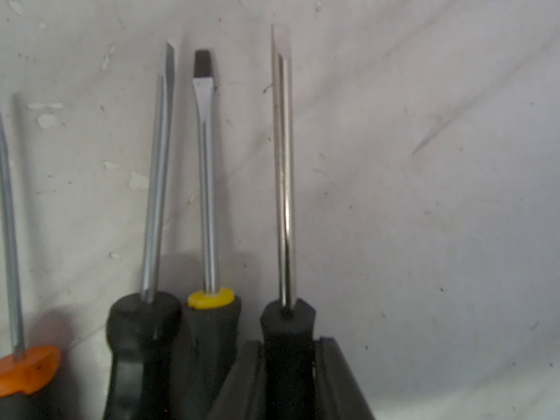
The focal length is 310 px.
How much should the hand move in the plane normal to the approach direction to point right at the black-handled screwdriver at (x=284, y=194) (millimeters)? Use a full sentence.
In the plane normal to the approach direction, the tool must move to align with the black-handled screwdriver at (x=284, y=194) by 2mm left and 36mm up.

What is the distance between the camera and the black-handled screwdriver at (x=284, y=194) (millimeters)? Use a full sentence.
Seen from the camera, the black-handled screwdriver at (x=284, y=194) lies at a depth of 106mm.

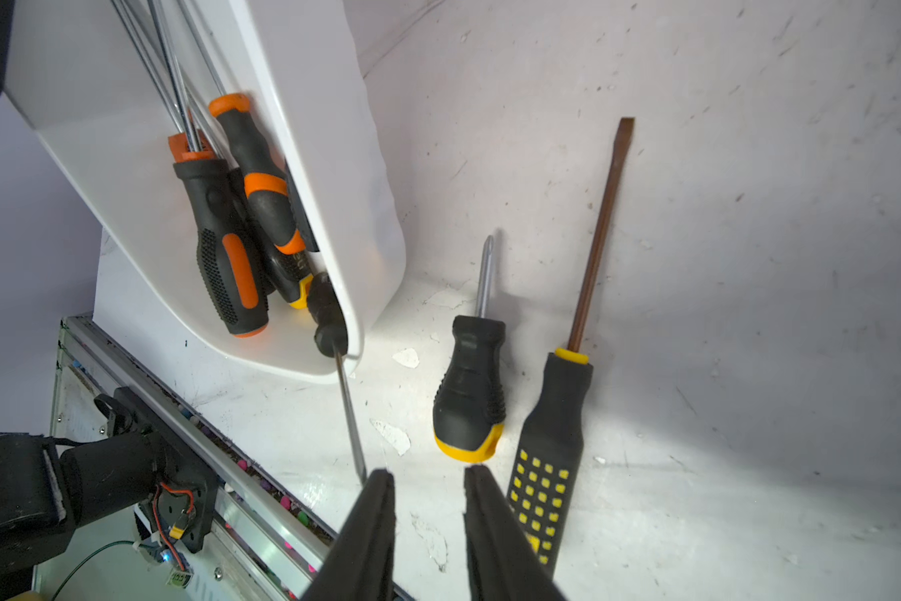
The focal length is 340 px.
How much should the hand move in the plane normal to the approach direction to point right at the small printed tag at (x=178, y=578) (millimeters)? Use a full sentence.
In the plane normal to the approach direction, the tool must move to align with the small printed tag at (x=178, y=578) by 212mm left and 239mm down.

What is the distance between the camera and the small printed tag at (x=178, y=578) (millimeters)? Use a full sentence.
Seen from the camera, the small printed tag at (x=178, y=578) lies at a depth of 285mm.

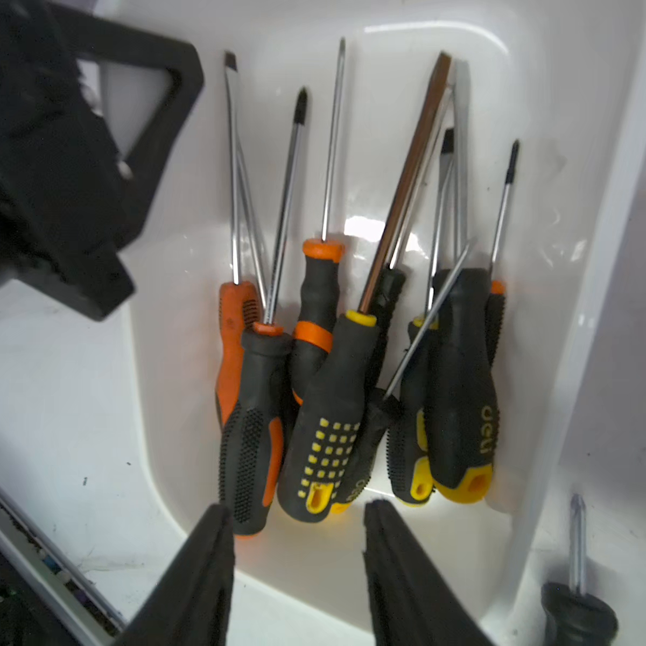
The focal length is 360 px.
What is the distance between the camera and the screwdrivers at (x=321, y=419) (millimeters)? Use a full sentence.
Seen from the camera, the screwdrivers at (x=321, y=419) lie at a depth of 159mm.

